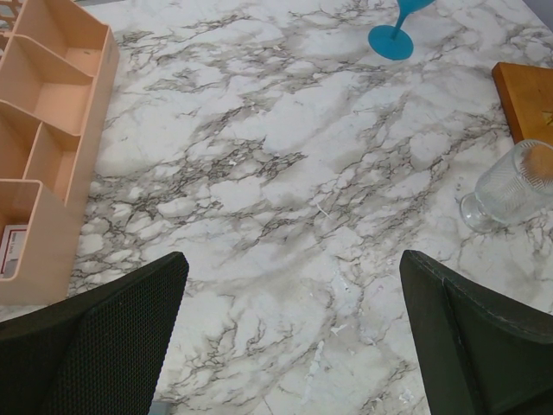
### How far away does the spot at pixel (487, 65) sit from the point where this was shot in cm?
58.0 centimetres

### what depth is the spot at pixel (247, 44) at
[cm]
54.0 centimetres

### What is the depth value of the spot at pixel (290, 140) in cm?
47.5 centimetres

